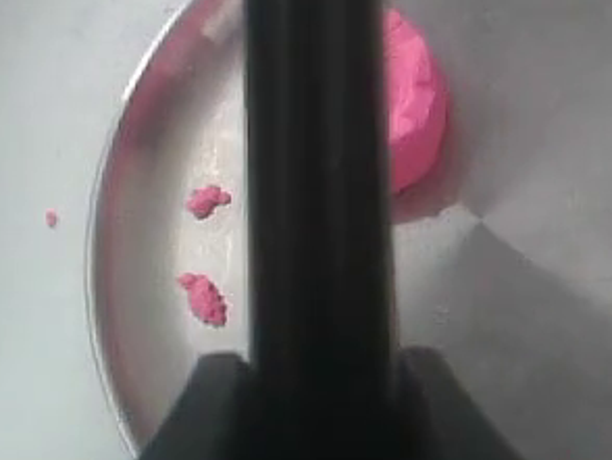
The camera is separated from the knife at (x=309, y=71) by 10.5 cm.
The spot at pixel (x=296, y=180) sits 10.5 cm from the camera.
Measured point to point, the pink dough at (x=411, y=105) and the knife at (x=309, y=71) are 20.4 cm apart.
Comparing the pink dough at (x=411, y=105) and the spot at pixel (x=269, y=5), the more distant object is the pink dough at (x=411, y=105).
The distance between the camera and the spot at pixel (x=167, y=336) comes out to 33.8 cm.
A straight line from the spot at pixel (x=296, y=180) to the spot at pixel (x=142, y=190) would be 25.0 cm long.
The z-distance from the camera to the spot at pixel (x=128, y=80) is 37.9 cm.
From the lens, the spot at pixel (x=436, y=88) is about 31.0 cm away.
